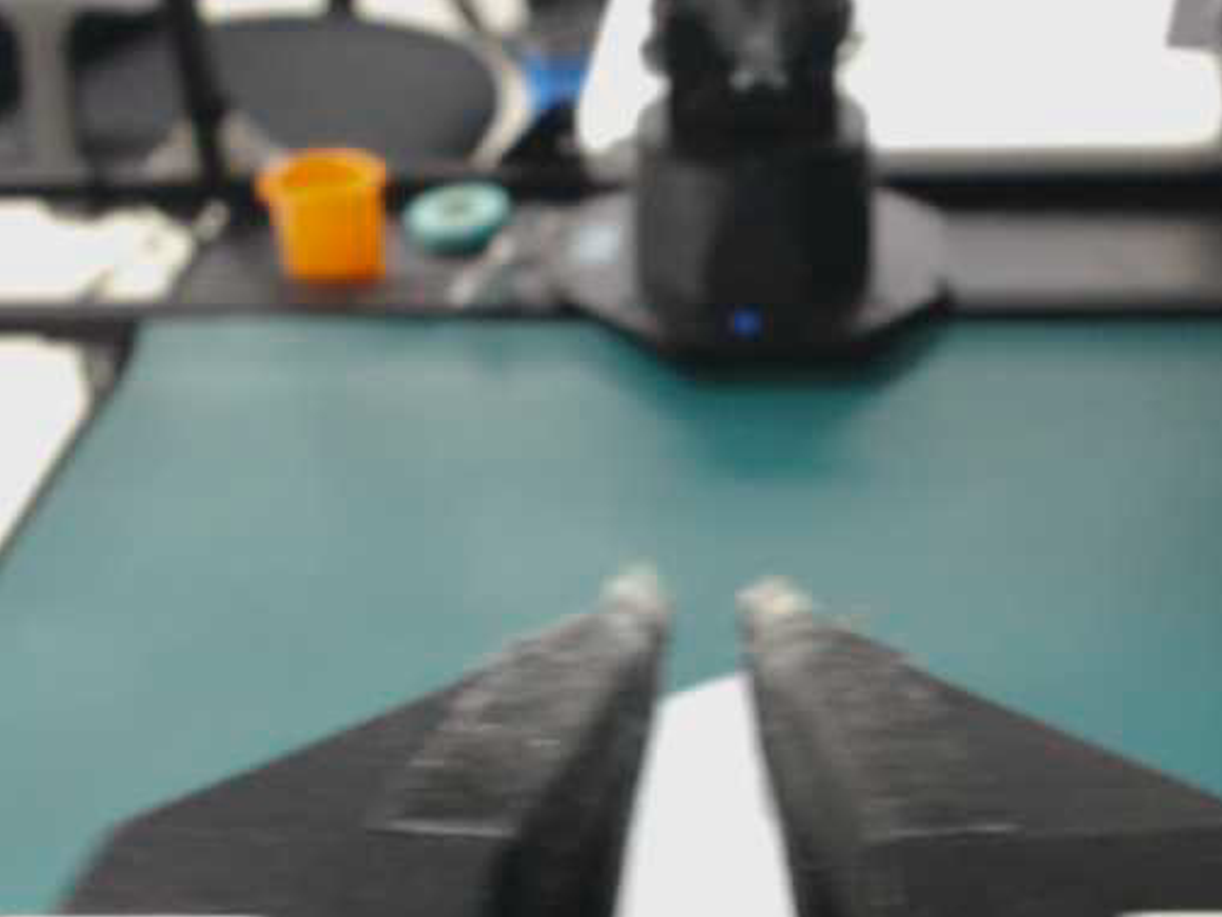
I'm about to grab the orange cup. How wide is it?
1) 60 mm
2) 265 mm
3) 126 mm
1)
